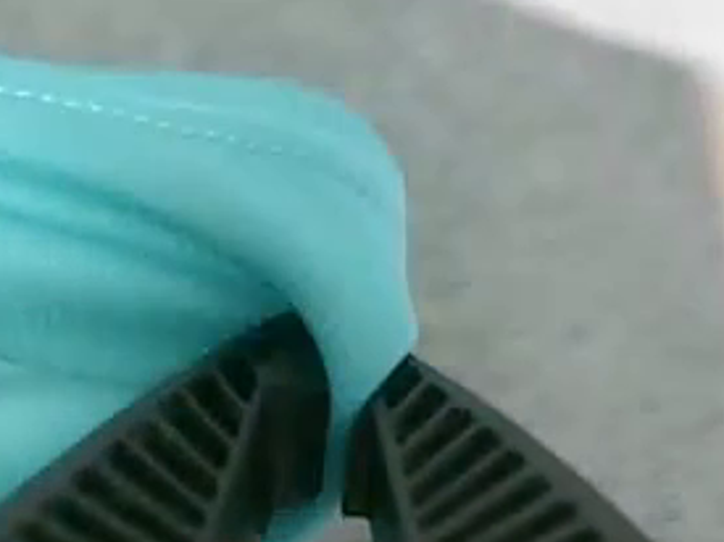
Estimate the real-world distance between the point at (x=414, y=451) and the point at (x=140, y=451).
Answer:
They're about 2.5 cm apart.
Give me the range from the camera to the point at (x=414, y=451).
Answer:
I'd estimate 11.3 cm.
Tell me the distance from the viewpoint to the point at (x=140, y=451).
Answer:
Somewhere near 10.8 cm.
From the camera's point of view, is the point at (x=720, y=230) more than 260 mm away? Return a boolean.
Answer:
True
